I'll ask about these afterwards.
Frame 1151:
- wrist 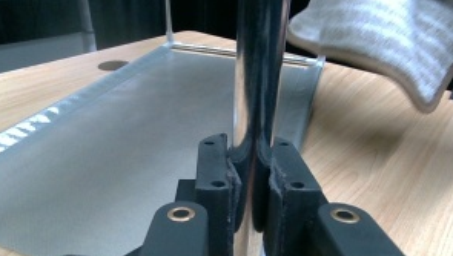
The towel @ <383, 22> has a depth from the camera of 25.5 cm.
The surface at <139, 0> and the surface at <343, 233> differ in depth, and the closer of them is the surface at <343, 233>.
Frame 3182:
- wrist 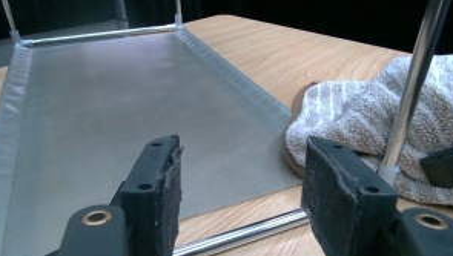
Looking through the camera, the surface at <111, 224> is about 6.5 cm away.
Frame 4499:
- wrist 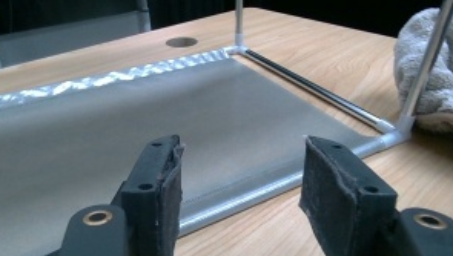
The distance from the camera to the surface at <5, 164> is 26.1 cm.
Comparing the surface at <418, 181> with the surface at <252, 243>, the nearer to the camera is the surface at <252, 243>.
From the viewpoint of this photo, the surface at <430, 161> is 27.2 cm away.
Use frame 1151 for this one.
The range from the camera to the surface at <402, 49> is 25.1 cm.
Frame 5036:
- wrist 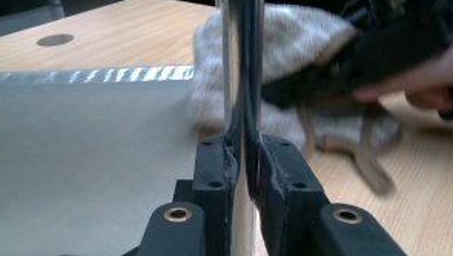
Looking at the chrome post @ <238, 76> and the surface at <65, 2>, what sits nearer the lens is the chrome post @ <238, 76>.
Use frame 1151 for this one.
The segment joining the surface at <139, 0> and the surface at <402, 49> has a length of 221.8 cm.
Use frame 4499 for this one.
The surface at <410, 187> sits 24.6 cm from the camera.
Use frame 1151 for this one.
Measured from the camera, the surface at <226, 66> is 52.1 cm away.
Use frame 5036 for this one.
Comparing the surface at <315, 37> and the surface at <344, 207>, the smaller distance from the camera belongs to the surface at <344, 207>.
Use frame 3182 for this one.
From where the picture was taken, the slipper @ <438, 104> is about 21.5 cm away.
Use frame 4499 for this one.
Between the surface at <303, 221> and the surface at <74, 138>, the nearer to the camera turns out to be the surface at <303, 221>.
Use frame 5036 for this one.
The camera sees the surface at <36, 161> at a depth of 24.6 cm.
